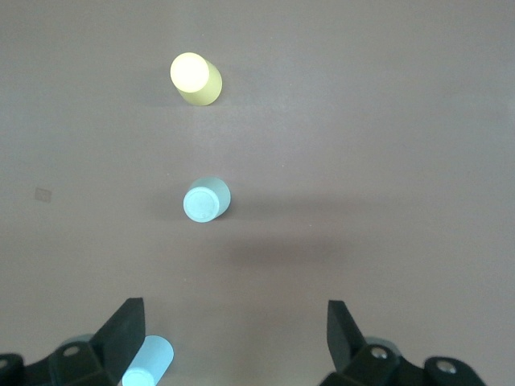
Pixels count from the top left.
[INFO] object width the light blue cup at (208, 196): 6.6 centimetres.
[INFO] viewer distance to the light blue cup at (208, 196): 48.0 centimetres.
